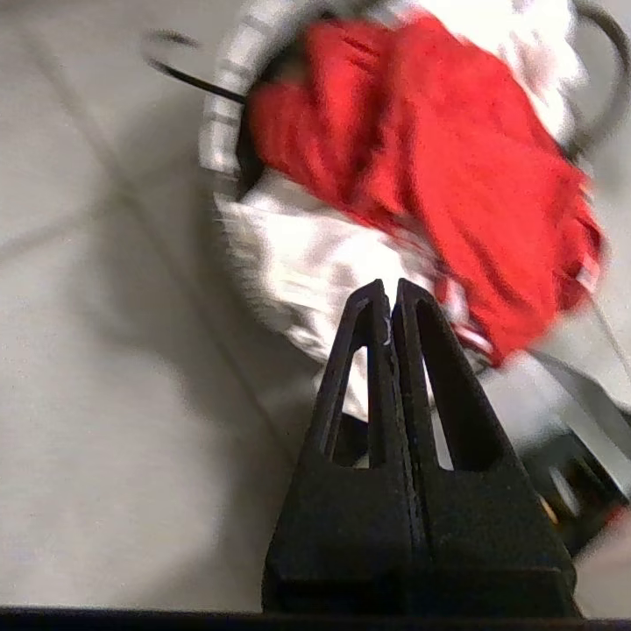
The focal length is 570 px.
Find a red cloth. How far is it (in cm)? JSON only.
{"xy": [406, 132], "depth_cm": 45.2}
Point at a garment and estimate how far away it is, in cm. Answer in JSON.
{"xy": [519, 29], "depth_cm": 54.3}
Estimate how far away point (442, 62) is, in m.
0.480
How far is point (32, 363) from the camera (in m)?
0.698
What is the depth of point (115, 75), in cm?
76.4
